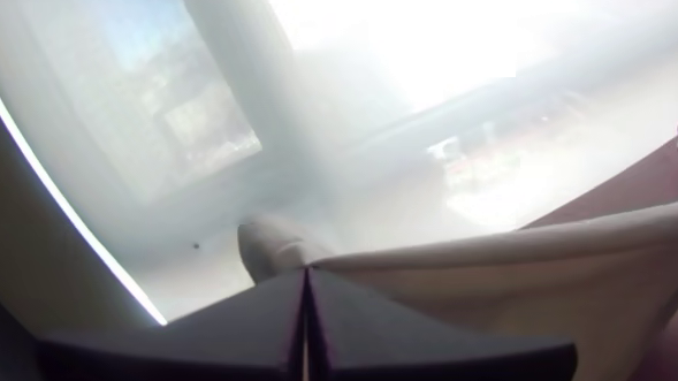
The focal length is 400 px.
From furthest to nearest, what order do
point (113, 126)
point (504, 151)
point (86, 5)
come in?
point (504, 151) > point (113, 126) > point (86, 5)

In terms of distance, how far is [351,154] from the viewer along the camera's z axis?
0.80 metres

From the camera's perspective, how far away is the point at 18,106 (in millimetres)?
637

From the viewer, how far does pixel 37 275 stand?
85.1cm

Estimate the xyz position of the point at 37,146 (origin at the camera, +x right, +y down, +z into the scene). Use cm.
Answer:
(-66.2, -9.1, 68.9)

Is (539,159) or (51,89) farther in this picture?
(539,159)

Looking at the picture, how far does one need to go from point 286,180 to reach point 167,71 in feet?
1.05

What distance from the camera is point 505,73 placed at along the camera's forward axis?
0.75 metres

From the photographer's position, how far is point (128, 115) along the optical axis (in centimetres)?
69.4

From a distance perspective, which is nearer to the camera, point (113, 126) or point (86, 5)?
point (86, 5)

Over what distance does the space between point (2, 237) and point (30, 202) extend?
7.54 inches

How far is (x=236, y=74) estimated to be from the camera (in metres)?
0.69

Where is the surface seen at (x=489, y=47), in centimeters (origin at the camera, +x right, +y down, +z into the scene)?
(30.8, -28.2, 72.2)

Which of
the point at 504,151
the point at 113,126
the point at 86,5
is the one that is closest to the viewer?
the point at 86,5

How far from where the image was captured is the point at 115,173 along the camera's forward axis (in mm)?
748

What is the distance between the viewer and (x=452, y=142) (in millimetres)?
812

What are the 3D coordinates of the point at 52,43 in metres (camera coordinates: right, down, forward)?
(-0.559, -0.289, 0.592)

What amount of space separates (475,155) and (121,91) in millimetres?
747

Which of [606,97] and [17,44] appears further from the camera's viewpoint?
[606,97]

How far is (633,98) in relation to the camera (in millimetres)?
790

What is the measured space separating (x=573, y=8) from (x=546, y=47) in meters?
0.12

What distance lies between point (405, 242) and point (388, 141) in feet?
0.81

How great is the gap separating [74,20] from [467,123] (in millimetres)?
821
